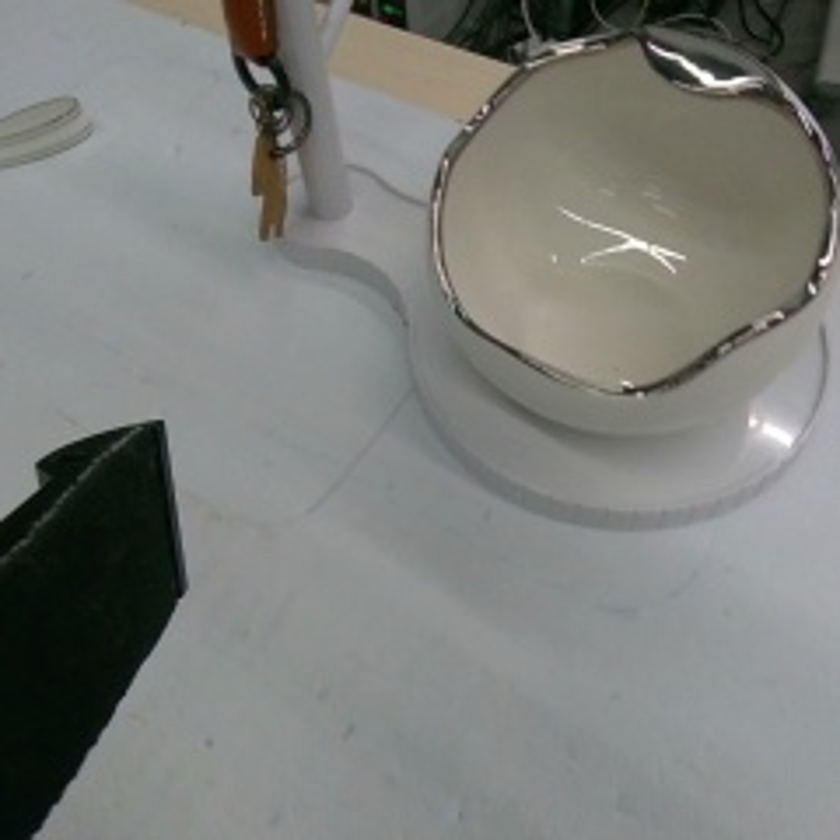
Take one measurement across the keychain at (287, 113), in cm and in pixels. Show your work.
Physical size ≈ 2.2 cm
Edge pixels: (252, 119), (311, 110)
Apparent size = √((311 - 252)² + (119 - 110)²) = 60 px
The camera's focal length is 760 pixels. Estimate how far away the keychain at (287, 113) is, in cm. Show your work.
Distance from the camera = focal length × physical size / apparent size = 760 × 2.2 / 60 = 27.9 cm
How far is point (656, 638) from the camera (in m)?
0.253
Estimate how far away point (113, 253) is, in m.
0.356
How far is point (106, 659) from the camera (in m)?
0.074
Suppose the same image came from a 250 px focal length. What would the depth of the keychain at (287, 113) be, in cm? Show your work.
Distance from the camera = focal length × physical size / apparent size = 250 × 2.2 / 60 = 9.2 cm
